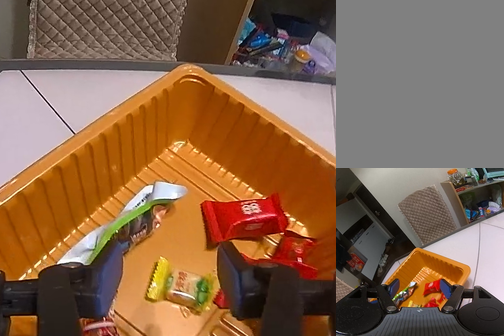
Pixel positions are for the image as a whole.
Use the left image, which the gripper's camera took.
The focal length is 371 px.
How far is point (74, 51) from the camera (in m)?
1.012
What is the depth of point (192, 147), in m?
0.361
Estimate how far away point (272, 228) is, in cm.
29.0
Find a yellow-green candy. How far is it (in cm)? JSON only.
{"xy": [181, 286], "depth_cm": 25.1}
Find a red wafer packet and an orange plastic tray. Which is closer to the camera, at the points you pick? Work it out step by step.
Red wafer packet: pixel (243, 217), depth ≈ 28.7 cm
Orange plastic tray: pixel (62, 187), depth ≈ 24.8 cm
Comparison: 24.8 < 28.7
Answer: orange plastic tray
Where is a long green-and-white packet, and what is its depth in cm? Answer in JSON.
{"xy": [132, 217], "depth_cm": 25.9}
